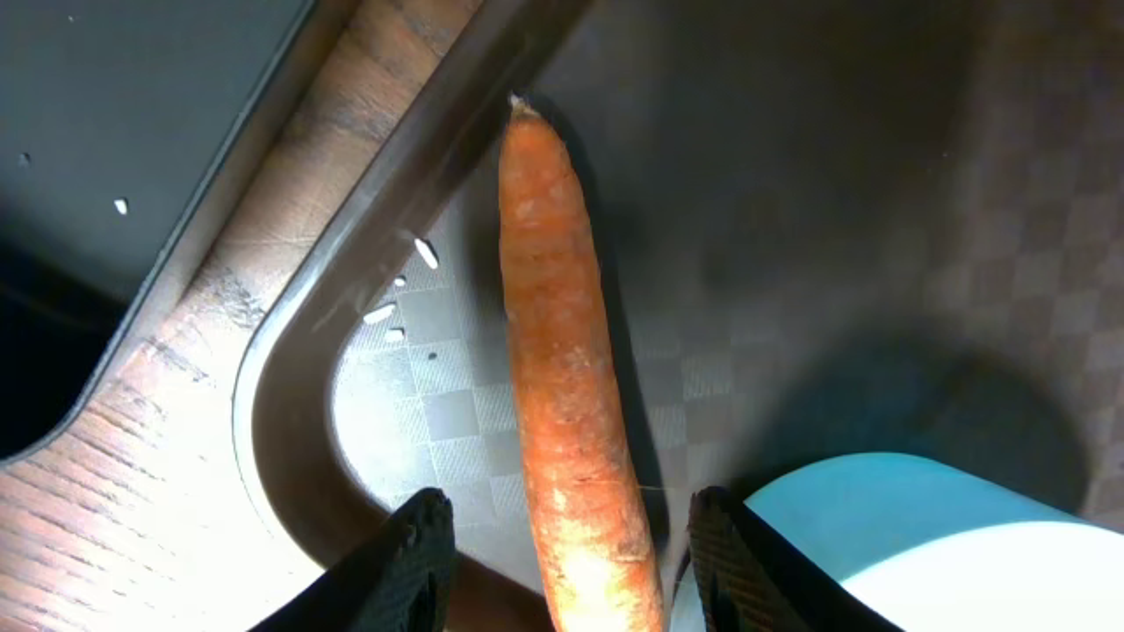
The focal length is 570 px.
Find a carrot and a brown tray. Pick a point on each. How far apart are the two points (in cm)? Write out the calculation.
Carrot: pixel (594, 550), depth ≈ 12.1 cm
Brown tray: pixel (852, 222), depth ≈ 13.3 cm
Offset across the image ≈ 9.4 cm
Depth offset = 13.3 − 12.1 = 1.2 cm
Total distance = √(offset across the image² + depth offset²) = √(9.4² + 1.2²) = 9.5 cm
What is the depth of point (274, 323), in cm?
11.0
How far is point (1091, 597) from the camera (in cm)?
12.2
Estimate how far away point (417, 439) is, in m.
0.14
